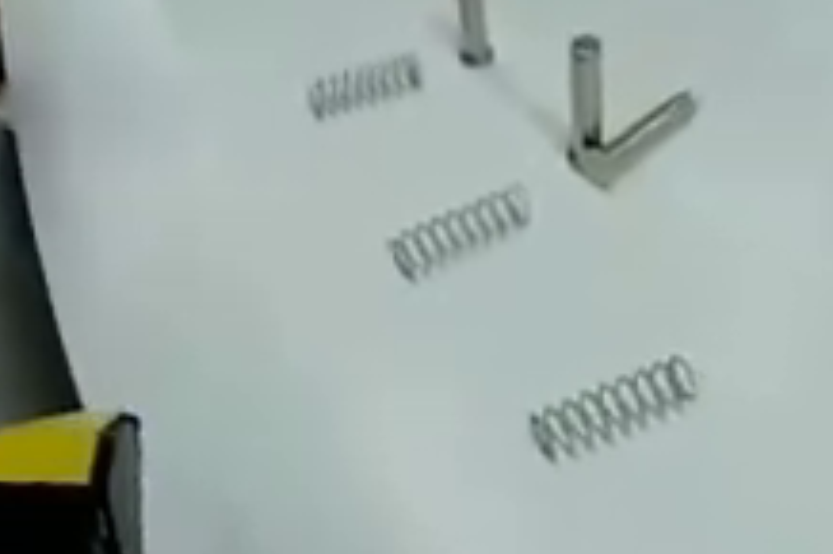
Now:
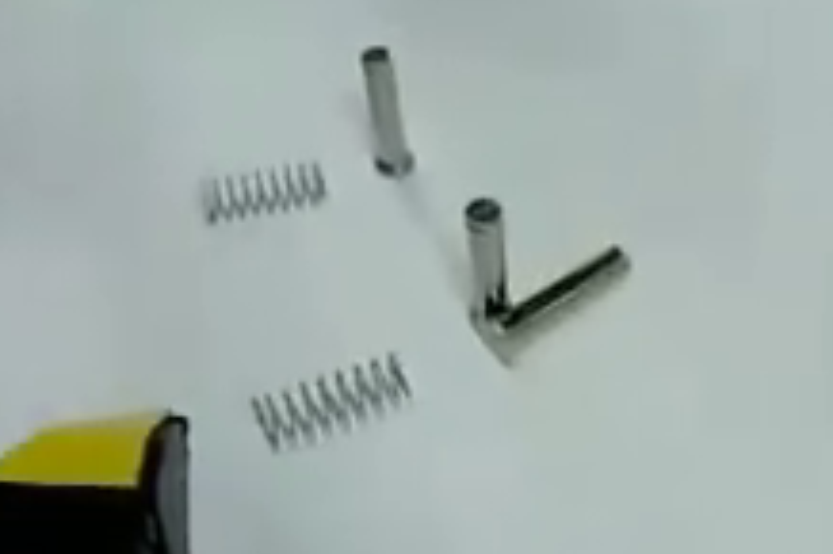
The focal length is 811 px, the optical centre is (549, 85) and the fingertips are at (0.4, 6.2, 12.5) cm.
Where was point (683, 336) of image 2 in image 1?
[753, 154]
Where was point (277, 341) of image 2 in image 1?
[397, 196]
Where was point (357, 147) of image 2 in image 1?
[443, 47]
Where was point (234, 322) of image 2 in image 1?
[355, 189]
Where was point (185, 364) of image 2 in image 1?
[312, 230]
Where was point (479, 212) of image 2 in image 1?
[582, 45]
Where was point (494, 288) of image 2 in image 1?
[591, 125]
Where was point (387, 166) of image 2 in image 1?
[472, 58]
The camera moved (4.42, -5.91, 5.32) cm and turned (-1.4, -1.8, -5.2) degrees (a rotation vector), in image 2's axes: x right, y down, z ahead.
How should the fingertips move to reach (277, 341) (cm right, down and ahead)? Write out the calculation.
Same point in image 1: (397, 196)
Lens distortion: too large to triangulate
Estimated depth ≈ 26.6 cm
Right of the camera ≈ -9.7 cm
Down from the camera ≈ 9.1 cm
Offset = (right, down, depth) - fingertips = (-9.7, 9.1, 26.6) - (0.4, 6.2, 12.5) = (-10.1, 2.9, 14.1) cm
Between the fingers? no
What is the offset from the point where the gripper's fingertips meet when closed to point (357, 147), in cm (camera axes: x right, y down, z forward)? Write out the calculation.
Same point in image 1: (443, 47)
Lens distortion: small
Without the rotation = (443, 47) rotated by (1.4, 1.8, 5.2) degrees = (473, 19)
Shift in y = 19 - 147 = -128 px
Pixels from centre = 19 - 85 = -66 px
Depth = (focal length × move down - pixels from centre × move ahead) / shift = (811 × (-5.91) - (-66) × 5.32) / (-128) = (-4793.01 - (-351.12)) / (-128) = -4441.89 / (-128) = 34.7 cm
Right of the camera ≈ -8.4 cm
Down from the camera ≈ 2.7 cm
Offset = (right, down, depth) - fingertips = (-8.4, 2.7, 34.7) - (0.4, 6.2, 12.5) = (-8.8, -3.5, 22.2) cm
Between the fingers? no
